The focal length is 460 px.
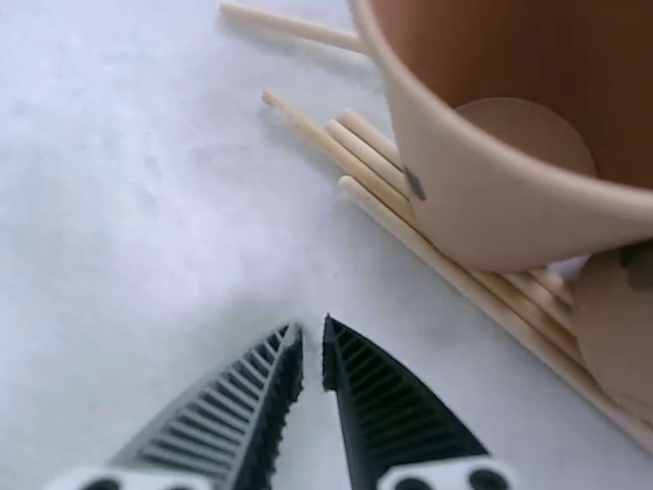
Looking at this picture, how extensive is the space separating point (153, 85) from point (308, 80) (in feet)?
0.181

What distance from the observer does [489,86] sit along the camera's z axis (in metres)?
0.139

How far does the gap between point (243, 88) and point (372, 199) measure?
0.200ft

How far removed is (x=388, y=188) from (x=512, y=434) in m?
0.079

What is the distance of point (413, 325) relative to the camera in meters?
0.138

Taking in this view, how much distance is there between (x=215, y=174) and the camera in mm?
154

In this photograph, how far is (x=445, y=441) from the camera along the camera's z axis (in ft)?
0.283

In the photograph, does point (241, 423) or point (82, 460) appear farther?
point (82, 460)

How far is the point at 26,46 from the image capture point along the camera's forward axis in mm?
173

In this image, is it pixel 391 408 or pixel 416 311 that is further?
pixel 416 311

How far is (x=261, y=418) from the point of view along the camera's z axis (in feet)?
0.308

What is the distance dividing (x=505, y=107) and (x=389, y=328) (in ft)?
0.253

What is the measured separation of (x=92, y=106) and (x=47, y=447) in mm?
114

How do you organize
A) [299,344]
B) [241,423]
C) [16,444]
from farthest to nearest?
1. [16,444]
2. [299,344]
3. [241,423]

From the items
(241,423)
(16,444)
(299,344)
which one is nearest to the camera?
(241,423)

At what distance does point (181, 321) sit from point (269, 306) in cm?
2.9

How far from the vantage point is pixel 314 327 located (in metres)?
0.141

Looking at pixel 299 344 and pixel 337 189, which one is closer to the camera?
pixel 299 344

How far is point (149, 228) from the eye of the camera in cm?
15.3

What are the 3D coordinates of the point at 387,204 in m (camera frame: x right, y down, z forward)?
(0.018, -0.013, 0.142)

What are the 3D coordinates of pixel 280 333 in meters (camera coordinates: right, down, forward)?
(-0.013, 0.024, 0.126)

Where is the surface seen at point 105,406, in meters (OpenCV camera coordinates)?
(-0.069, 0.050, 0.143)

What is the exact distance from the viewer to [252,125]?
0.511ft
